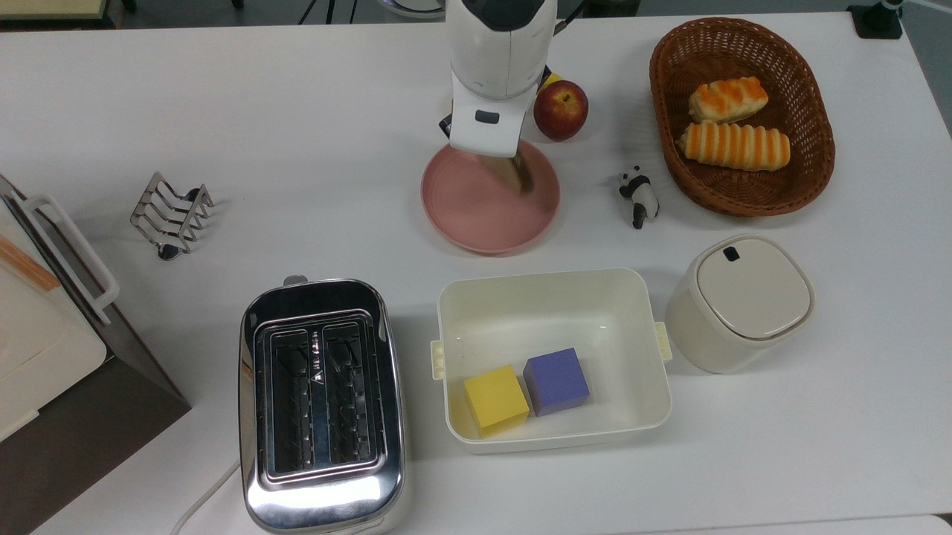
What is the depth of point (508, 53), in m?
0.49
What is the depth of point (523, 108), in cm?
59.8
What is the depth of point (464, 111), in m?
0.60
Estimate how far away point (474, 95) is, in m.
0.60
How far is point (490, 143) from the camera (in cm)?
60.5
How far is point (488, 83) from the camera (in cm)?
56.6
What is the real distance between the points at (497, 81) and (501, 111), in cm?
4.5
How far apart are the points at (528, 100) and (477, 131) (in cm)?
5.3
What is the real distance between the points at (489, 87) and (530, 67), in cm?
4.7
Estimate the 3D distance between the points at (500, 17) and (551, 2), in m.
0.04
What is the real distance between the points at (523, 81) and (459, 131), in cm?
7.5
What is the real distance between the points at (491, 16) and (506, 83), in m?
0.10
